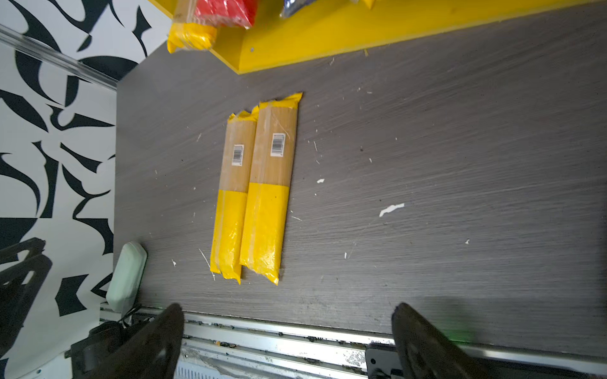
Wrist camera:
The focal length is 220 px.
1. I'd like to know how much farther pixel <123, 220> is than pixel <507, 143> from where the camera is. I need it in cm.
about 37.4 centimetres
2. I'd like to know how much farther pixel <63, 122> is than pixel <529, 240> from where the camera is. I need it in cm.
about 40.2 centimetres
3. How far off is pixel <304, 50> from whoever took this picture? I need it in cm.
about 38.4 centimetres
